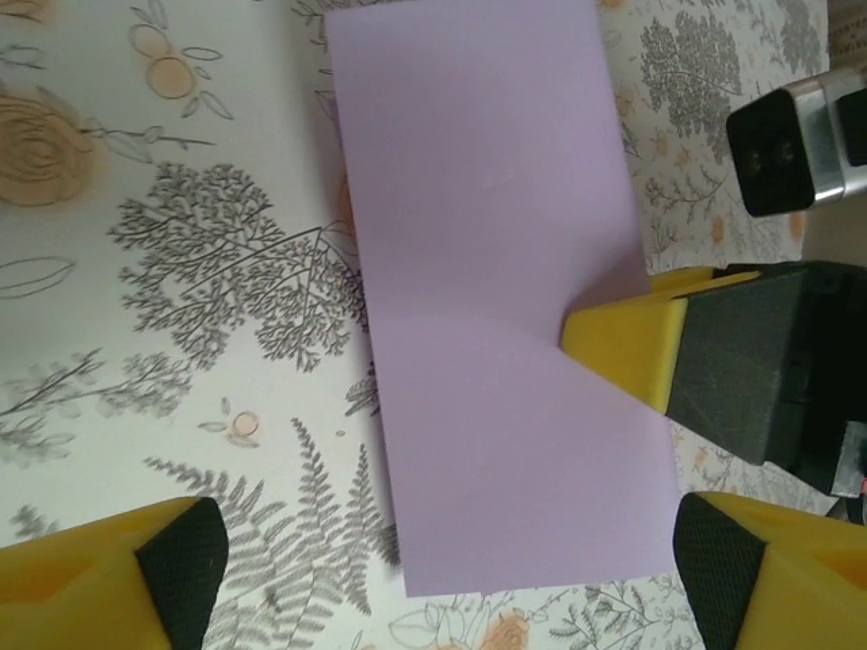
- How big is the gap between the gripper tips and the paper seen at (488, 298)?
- 94 mm.
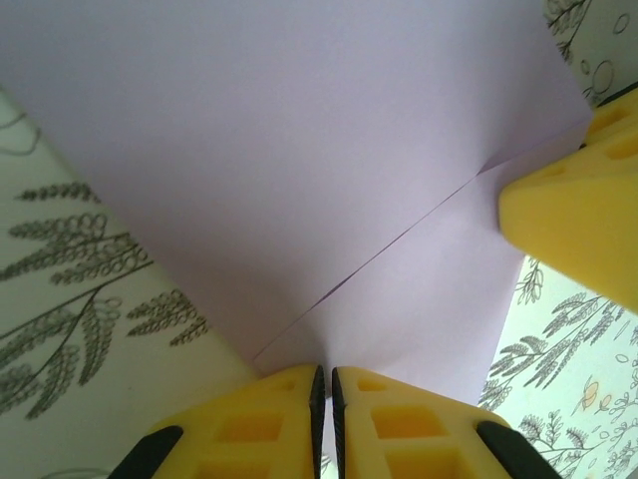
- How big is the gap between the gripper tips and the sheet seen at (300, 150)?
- 55 mm.
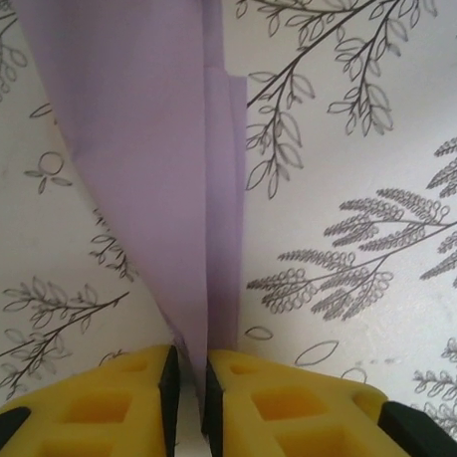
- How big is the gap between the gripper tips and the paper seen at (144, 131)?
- 57 mm.
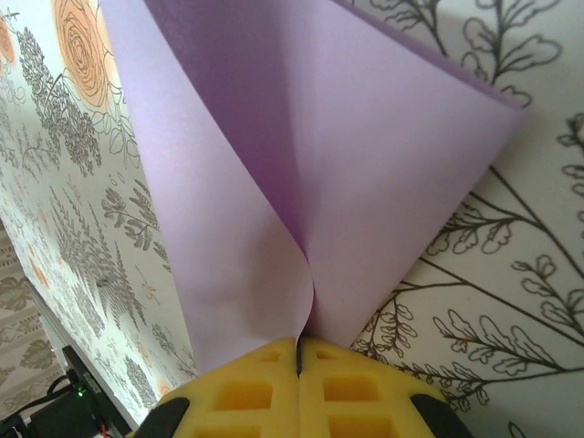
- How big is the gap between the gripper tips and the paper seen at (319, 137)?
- 58 mm.
